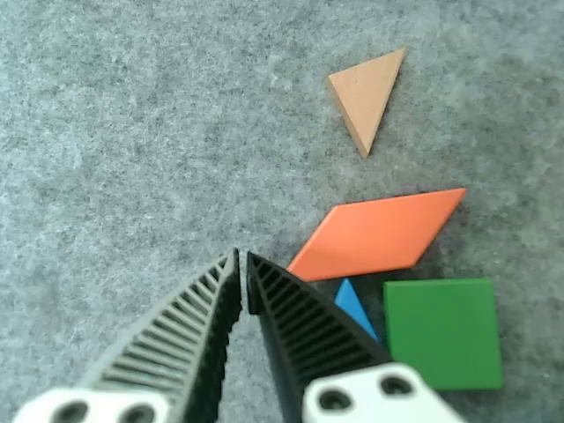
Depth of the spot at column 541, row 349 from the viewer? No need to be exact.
That's 14 cm.
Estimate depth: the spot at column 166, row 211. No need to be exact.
About 16 cm from the camera.
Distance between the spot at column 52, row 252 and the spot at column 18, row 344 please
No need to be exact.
Looks like 4 cm.
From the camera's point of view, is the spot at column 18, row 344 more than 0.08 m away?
yes
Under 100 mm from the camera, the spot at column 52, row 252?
no
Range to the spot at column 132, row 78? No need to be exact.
It's 17 cm away.
